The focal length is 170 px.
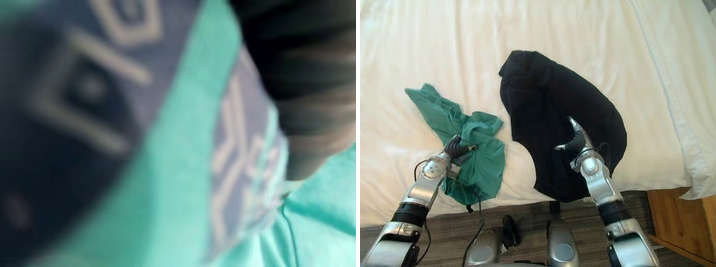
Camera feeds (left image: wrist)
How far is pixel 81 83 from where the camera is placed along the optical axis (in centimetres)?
3.7

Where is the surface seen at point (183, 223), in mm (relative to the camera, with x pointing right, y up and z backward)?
(0, -23, -45)

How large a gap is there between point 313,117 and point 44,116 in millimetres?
84

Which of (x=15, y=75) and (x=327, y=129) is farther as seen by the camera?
(x=327, y=129)

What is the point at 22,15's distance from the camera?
32 mm

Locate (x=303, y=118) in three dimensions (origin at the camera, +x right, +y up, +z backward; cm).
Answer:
(4.7, 0.8, -6.6)

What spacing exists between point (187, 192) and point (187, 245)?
20 millimetres

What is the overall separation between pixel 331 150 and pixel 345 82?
1.25 inches

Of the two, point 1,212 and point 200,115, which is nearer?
point 1,212

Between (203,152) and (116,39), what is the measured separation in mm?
36

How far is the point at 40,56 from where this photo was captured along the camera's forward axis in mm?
34

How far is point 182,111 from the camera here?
1.95 inches

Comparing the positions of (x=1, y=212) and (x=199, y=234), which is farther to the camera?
(x=199, y=234)

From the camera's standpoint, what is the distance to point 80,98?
3.7 cm

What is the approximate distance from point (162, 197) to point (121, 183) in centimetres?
1.1

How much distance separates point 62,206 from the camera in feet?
0.106

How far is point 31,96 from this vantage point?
0.033 metres

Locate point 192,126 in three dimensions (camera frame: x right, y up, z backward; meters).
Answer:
(0.003, 0.004, -0.051)

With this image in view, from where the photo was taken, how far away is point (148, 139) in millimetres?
45

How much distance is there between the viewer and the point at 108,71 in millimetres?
40

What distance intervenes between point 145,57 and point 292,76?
53 mm
